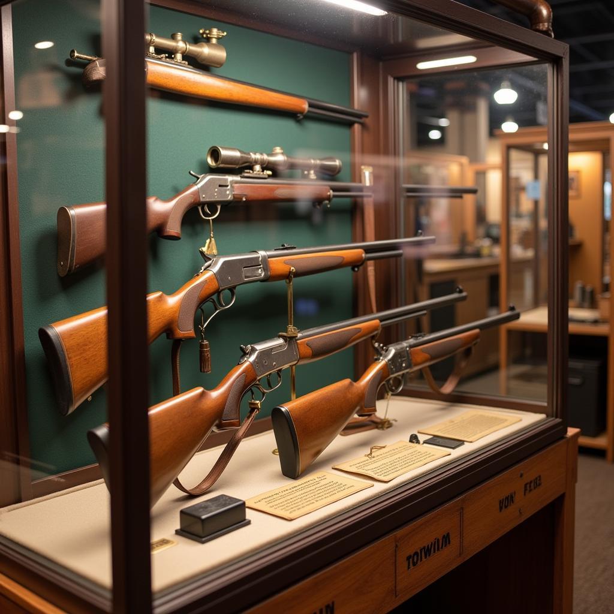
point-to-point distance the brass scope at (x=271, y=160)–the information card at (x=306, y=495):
2.5 feet.
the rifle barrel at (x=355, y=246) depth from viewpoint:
8.8 feet.
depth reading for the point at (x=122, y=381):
5.7 feet.
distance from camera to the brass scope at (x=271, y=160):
8.3 feet.
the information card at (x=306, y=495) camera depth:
7.2 feet.
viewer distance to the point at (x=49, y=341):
6.8 feet.
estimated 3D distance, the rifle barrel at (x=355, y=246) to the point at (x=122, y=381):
3.5 feet.
